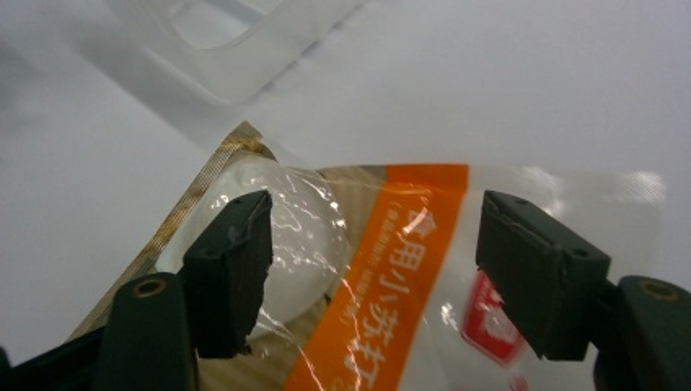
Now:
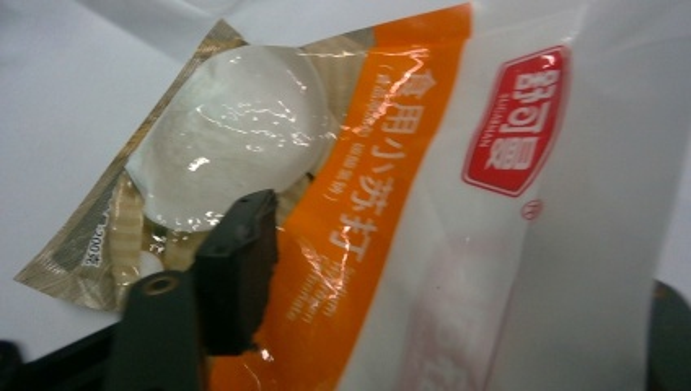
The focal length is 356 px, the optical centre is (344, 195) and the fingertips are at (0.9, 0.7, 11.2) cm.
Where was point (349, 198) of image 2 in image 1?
[361, 323]
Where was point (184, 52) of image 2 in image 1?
[208, 143]
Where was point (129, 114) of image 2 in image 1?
[155, 200]
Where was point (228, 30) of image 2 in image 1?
[251, 130]
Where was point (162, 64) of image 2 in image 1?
[185, 148]
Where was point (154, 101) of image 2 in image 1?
[181, 192]
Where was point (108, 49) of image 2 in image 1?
[131, 125]
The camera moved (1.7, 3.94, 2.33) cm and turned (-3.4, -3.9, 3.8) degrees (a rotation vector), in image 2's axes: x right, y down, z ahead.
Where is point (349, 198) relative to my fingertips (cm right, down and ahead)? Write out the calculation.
Match in image 1: (361, 323)
Lens distortion: small
With the camera's turn undone = (361, 323) rotated by (3.4, 3.9, -3.8) degrees = (393, 298)
Parallax in y = 298 − 198 = 100 px
Pixels from centre = 298 − 195 = 103 px
Depth = (focal length × move down − pixels from centre × move ahead) / parallax = (356 × 3.94 − 103 × 2.33) / 100 = (1402.64 − 239.99) / 100 = 1162.65 / 100 = 11.6 cm
Right of the camera = (x − centre x) × depth / focal length = (349 − 344) × 11.6 / 356 = 0.2 cm
Down from the camera = (y − centre y) × depth / focal length = (198 − 195) × 11.6 / 356 = 0.1 cm
From the fingertips = (right, down, depth) − fingertips = (0.2, 0.1, 11.6) − (0.9, 0.7, 11.2) = (-0.7, -0.6, 0.4) cm
Would closing now pinch that exact spot? maybe
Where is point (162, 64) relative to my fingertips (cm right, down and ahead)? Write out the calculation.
Match in image 1: (185, 148)
Lens distortion: small
With the camera's turn undone = (185, 148) rotated by (3.4, 3.9, -3.8) degrees = (209, 138)
Parallax in y = 138 − 64 = 74 px
Pixels from centre = 138 − 195 = -57 px
Depth = (focal length × move down − pixels from centre × move ahead) / parallax = (356 × 3.94 − (-57) × 2.33) / 74 = (1402.64 − (-132.81)) / 74 = 1535.45 / 74 = 20.7 cm
Right of the camera = (x − centre x) × depth / focal length = (162 − 344) × 20.7 / 356 = -10.6 cm
Down from the camera = (y − centre y) × depth / focal length = (64 − 195) × 20.7 / 356 = -7.6 cm
From the fingertips = (right, down, depth) − fingertips = (-10.6, -7.6, 20.7) − (0.9, 0.7, 11.2) = (-11.5, -8.3, 9.5) cm
Would closing now pinch that exact spot? no
